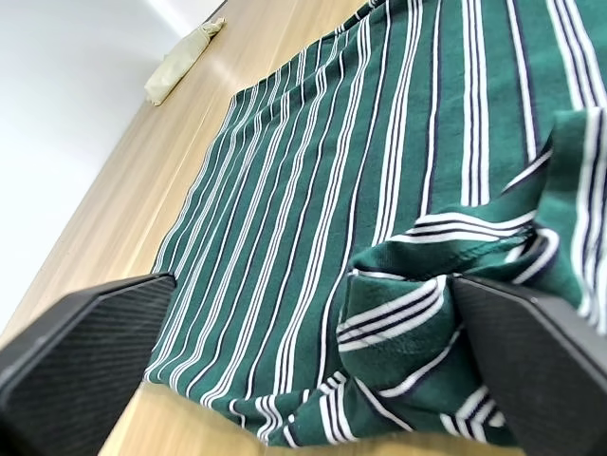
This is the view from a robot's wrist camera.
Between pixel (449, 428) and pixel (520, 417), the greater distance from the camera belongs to pixel (449, 428).
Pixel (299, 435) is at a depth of 0.111 m.
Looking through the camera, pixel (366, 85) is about 0.202 m away.
